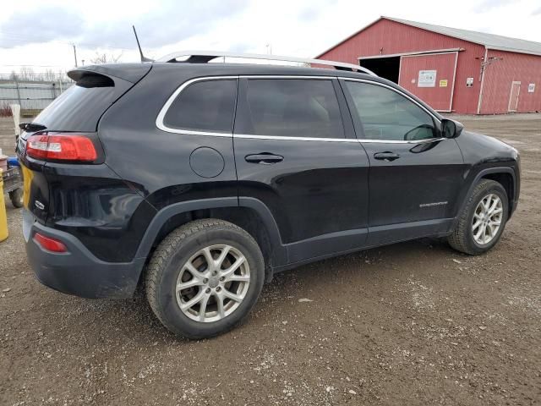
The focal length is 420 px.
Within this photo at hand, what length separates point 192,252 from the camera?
2.62 m

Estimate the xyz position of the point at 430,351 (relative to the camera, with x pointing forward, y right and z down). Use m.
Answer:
(2.69, 1.03, 0.95)

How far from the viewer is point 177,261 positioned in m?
2.58

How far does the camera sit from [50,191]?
242 cm

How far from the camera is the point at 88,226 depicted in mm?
2406

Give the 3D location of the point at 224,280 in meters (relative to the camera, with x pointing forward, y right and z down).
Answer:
(2.78, -0.31, 0.51)

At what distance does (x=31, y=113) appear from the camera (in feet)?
92.3

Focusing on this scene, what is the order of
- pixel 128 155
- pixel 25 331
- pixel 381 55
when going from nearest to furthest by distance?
pixel 128 155, pixel 25 331, pixel 381 55

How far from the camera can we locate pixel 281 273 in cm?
391

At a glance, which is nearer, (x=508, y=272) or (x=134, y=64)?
(x=134, y=64)

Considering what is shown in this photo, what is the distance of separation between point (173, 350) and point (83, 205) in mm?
1089

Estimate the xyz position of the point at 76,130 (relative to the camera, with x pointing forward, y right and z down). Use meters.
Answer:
(2.45, -1.14, -0.42)

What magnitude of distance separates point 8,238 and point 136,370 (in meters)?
3.24

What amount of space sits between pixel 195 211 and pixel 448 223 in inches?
98.2

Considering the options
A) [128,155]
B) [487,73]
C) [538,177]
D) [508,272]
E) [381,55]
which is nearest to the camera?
[128,155]

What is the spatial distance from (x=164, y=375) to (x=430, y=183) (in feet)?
8.75

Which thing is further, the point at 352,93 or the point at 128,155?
the point at 352,93

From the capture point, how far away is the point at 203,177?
8.54 feet

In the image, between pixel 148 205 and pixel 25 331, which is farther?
pixel 25 331

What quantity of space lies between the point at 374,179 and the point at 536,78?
1322 inches

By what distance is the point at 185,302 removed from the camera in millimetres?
2727

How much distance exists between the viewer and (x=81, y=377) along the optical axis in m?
2.46

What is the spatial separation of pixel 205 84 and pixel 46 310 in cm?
211
